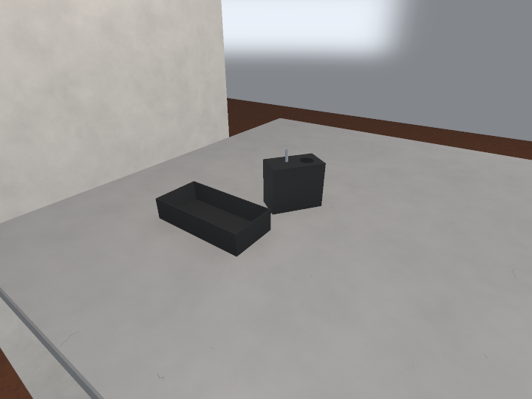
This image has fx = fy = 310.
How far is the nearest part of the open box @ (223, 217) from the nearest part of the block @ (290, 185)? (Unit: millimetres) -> 36 mm
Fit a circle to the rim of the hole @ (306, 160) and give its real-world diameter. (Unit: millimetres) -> 23 mm
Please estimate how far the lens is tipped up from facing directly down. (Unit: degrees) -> 61°
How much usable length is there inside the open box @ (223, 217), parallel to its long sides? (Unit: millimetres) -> 154 mm
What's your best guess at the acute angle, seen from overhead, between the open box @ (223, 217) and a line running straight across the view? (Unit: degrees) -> 36°
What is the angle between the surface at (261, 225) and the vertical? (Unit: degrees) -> 0°
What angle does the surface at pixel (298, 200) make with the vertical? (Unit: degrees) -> 0°
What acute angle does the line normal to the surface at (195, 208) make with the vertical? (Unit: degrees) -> 0°
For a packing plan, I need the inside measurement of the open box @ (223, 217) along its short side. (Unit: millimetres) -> 72 mm
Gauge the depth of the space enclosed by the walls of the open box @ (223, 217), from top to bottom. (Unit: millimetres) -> 33 mm
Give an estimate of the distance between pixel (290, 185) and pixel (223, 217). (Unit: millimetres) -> 115 mm
